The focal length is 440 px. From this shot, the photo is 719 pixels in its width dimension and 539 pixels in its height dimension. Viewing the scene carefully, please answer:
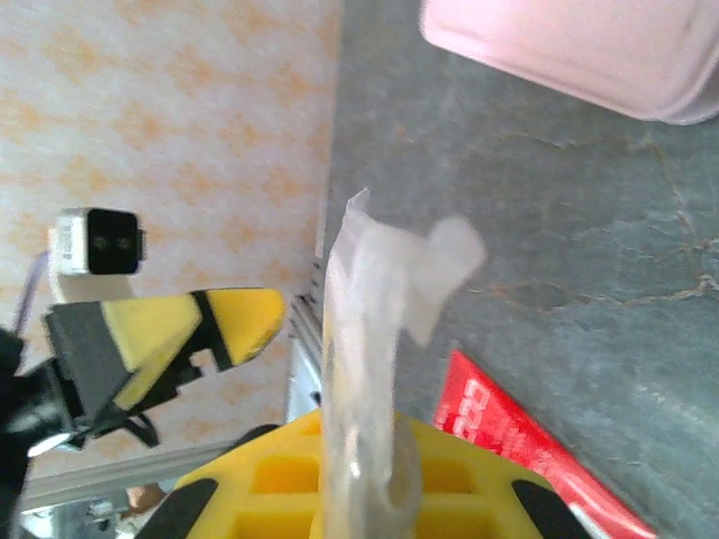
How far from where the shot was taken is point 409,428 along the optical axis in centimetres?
7.8

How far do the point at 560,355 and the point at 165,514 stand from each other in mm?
232

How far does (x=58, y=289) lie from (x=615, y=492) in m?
0.332

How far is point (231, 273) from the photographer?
0.666 m

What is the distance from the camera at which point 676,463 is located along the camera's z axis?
190mm

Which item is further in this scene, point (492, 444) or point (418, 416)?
point (418, 416)

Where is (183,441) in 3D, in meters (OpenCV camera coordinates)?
(-0.307, 0.300, 0.743)

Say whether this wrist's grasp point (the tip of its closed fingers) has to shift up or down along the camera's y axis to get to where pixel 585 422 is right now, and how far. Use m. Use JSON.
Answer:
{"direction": "down", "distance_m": 0.048}

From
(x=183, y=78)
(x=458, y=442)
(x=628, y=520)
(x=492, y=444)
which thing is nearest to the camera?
(x=458, y=442)

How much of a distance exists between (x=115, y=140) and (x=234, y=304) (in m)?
0.365

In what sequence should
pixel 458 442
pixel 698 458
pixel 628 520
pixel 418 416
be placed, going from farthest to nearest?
1. pixel 418 416
2. pixel 628 520
3. pixel 698 458
4. pixel 458 442

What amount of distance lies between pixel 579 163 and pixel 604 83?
0.172ft

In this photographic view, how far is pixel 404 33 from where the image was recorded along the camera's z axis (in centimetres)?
37.5

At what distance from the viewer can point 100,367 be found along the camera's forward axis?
20.3 centimetres

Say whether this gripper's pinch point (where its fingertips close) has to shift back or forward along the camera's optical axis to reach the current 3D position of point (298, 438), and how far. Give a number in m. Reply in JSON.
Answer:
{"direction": "back", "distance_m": 0.017}

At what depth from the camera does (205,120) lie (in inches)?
22.45

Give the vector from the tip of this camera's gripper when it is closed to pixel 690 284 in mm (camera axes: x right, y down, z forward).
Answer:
(136, -27, 88)

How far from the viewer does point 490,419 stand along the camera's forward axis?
0.290 metres

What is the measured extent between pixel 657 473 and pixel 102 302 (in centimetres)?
26.6

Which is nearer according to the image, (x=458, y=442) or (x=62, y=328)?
(x=458, y=442)

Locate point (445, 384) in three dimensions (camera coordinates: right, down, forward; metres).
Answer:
(0.063, 0.092, 0.339)

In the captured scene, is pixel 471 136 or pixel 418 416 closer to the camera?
pixel 471 136

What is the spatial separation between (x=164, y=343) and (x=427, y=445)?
0.555 feet

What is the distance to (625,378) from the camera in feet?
0.688

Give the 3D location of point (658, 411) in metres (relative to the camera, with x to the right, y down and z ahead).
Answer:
(0.132, 0.065, 0.195)

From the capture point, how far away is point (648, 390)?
0.199 metres

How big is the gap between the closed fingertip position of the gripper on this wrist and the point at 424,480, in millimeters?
25
